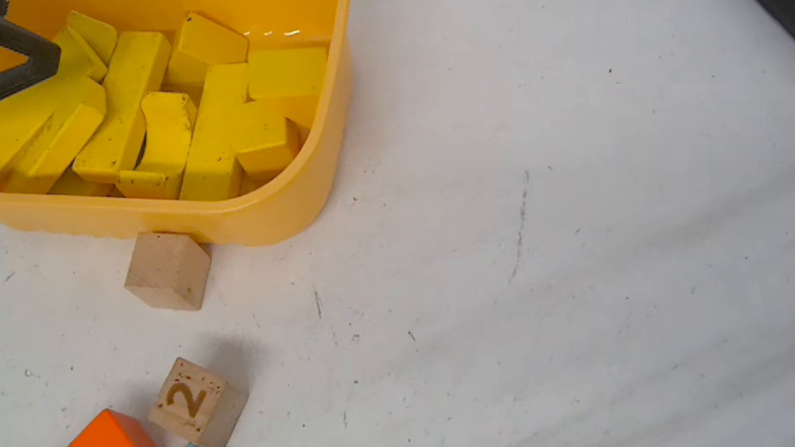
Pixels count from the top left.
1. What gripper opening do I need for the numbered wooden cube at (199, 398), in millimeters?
38
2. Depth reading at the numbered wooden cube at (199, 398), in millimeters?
298
